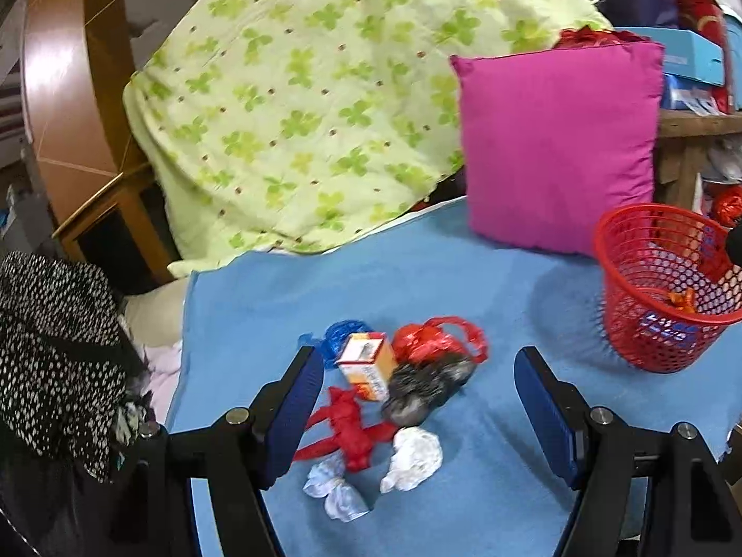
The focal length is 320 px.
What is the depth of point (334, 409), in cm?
36.1
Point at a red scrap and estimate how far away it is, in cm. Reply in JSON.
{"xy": [349, 433], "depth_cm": 32.4}
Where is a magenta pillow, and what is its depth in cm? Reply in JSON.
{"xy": [558, 147], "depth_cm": 43.3}
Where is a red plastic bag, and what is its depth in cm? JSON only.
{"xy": [435, 340], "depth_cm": 38.8}
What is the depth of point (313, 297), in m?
0.63
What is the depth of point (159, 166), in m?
0.79
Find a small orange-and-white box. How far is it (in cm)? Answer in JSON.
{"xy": [366, 362], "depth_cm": 34.9}
